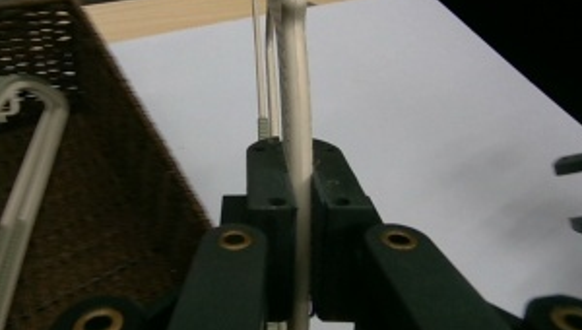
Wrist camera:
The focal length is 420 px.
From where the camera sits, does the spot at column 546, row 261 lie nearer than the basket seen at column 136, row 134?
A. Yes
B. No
B
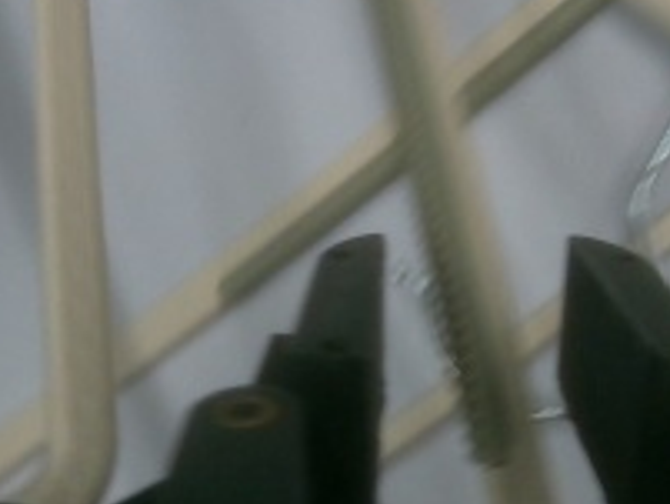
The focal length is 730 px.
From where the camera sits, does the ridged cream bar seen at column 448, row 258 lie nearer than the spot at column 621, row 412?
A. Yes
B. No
B
